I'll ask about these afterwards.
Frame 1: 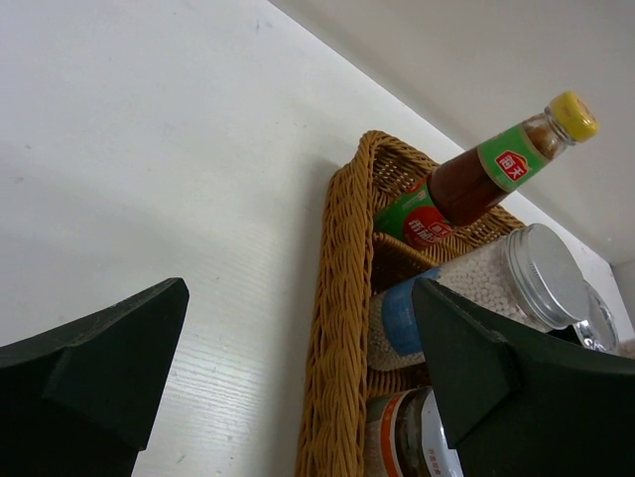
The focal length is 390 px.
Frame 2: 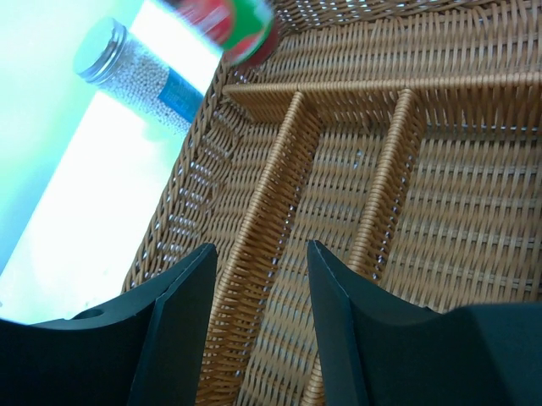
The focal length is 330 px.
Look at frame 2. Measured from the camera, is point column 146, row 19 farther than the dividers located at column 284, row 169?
yes

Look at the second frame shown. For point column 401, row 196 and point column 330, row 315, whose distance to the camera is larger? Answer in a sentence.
Measured from the camera, the farther of point column 401, row 196 and point column 330, row 315 is point column 401, row 196.

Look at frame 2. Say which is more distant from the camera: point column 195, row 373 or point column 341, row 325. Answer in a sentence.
Comparing point column 195, row 373 with point column 341, row 325, the object at greater depth is point column 195, row 373.

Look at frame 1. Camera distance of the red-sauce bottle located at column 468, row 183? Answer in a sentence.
Seen from the camera, the red-sauce bottle located at column 468, row 183 lies at a depth of 11.0 inches.

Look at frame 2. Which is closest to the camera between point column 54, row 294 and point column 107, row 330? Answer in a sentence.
Point column 54, row 294 and point column 107, row 330 differ in depth, and the closer of them is point column 107, row 330.

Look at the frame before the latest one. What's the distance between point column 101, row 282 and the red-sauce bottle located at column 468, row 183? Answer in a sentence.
The estimated distance from the red-sauce bottle located at column 468, row 183 to point column 101, row 282 is 9.9 inches.

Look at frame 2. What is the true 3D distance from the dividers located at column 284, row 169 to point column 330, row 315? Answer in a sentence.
Measured in 3D, the distance from the dividers located at column 284, row 169 to point column 330, row 315 is 7.2 inches.

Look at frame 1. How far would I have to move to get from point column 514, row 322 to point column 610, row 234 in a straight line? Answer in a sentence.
Taking depth into account, point column 514, row 322 and point column 610, row 234 are 32.7 inches apart.

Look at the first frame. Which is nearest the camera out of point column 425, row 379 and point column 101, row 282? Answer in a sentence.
Comparing point column 425, row 379 and point column 101, row 282, the smaller distance from the camera belongs to point column 101, row 282.

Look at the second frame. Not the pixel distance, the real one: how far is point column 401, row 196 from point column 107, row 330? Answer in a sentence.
In the real scene, point column 401, row 196 and point column 107, row 330 are separated by 8.4 inches, point to point.

